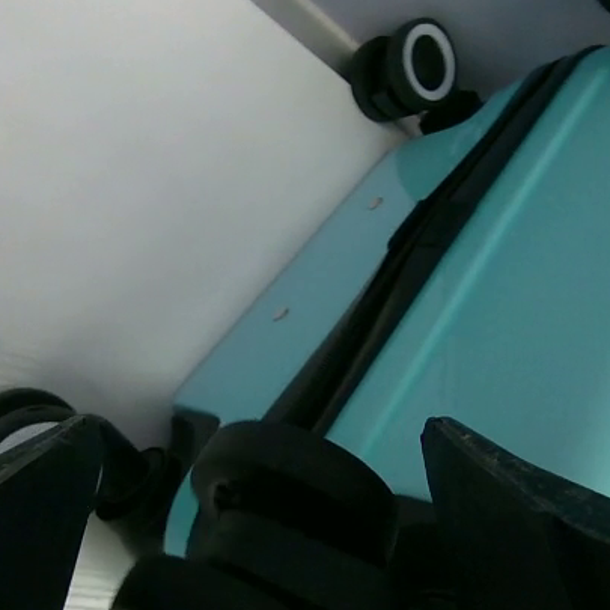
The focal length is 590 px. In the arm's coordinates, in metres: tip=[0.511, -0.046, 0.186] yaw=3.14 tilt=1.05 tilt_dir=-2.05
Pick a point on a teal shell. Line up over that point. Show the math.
Teal shell: at (552, 259)
Where the gripper would land: (48, 389)
Offset right in the image ~ 0.117 m
Offset up in the image ~ 0.050 m
Image right, in the arm's axes = (cos(yaw), sin(yaw)) = (cos(3.14), sin(3.14)) = (-1.000, 0.002)
Image up, in the arm's axes = (-sin(yaw), cos(yaw)) = (-0.002, -1.000)
Move = offset right * image right + offset up * image up = 0.117 * (-1.000, 0.002) + 0.050 * (-0.002, -1.000) = (-0.117, -0.050) m
Target = tip + move = (0.511, -0.046) + (-0.117, -0.050) = (0.394, -0.096) m
Distance to move = sqrt((-0.117)**2 + (-0.050)**2) = 0.127 m
Lined up before moving (within 0.02 m)? 0.127 >= 0.02, so no
